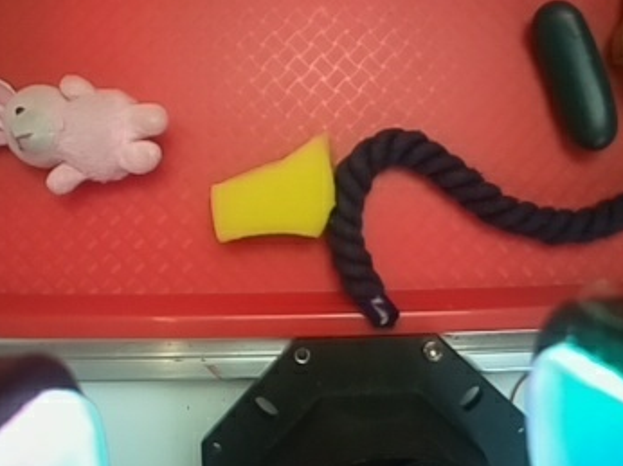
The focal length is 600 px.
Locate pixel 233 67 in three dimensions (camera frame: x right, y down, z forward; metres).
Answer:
(-0.039, -0.081, 0.287)

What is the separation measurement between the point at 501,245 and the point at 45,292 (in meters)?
0.221

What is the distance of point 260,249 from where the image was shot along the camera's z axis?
0.936 ft

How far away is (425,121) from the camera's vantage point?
28.8 centimetres

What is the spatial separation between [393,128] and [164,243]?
12.2 centimetres

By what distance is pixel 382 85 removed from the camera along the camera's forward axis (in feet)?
0.944

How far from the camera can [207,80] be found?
28.6 cm

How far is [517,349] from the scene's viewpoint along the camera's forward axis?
287 millimetres

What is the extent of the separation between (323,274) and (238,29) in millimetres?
127

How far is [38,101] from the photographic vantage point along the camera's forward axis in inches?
10.20

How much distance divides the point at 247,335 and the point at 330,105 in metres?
0.116

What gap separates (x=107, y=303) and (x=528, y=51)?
0.784 feet

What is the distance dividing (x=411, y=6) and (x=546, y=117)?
8.8 cm

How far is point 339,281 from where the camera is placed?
0.283m

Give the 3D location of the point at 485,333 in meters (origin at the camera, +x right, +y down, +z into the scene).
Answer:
(0.082, 0.048, 0.282)

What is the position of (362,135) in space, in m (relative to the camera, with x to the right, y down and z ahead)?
(0.025, -0.047, 0.287)

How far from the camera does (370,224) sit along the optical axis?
0.934ft

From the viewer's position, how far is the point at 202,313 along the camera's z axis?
274 millimetres
